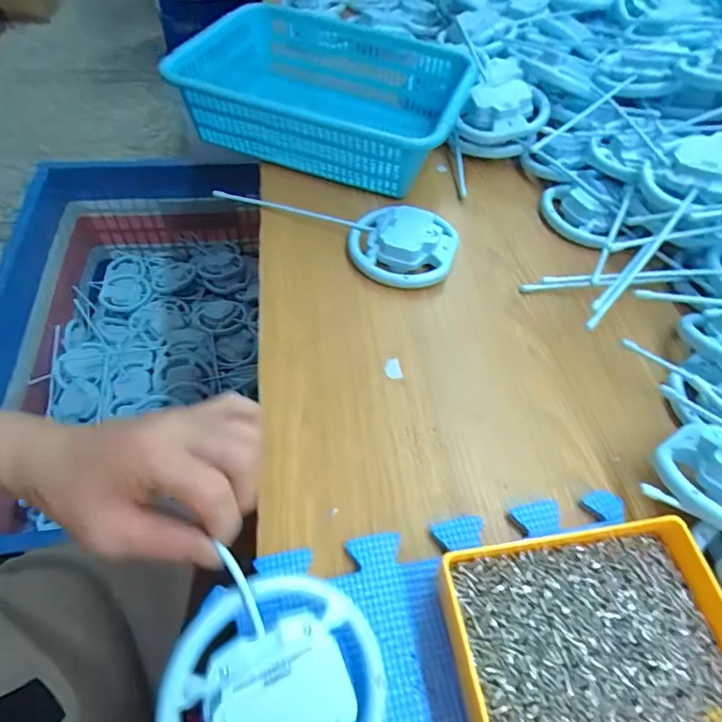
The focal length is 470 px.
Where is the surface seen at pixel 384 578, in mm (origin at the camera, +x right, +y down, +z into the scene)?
(14, 129, 276)

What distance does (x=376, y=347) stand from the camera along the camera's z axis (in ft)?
1.25

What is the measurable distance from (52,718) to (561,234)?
58.0cm

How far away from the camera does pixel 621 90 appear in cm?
51.6

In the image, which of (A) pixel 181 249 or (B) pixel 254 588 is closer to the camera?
(B) pixel 254 588

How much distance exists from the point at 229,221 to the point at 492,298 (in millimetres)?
925

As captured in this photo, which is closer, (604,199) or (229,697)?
(229,697)

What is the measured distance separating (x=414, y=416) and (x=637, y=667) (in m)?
0.19

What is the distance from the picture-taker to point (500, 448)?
1.158ft

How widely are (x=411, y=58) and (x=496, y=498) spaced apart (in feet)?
1.83

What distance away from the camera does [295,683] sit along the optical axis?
0.21 meters

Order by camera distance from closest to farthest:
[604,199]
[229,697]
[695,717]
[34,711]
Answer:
[229,697] → [695,717] → [34,711] → [604,199]

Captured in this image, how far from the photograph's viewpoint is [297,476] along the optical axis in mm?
319

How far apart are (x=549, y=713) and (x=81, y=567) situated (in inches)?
13.98

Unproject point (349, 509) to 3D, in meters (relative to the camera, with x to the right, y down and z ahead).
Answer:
(-0.007, 0.098, 0.307)

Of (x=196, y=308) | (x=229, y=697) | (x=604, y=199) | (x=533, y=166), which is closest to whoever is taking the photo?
(x=229, y=697)

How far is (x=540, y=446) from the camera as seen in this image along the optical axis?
1.182ft

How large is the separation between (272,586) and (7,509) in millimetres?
800

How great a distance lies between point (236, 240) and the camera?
126.1cm

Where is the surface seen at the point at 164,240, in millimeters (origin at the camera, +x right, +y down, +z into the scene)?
(-508, -310, 1200)

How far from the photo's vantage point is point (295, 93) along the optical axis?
667mm

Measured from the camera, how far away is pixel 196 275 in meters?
1.06
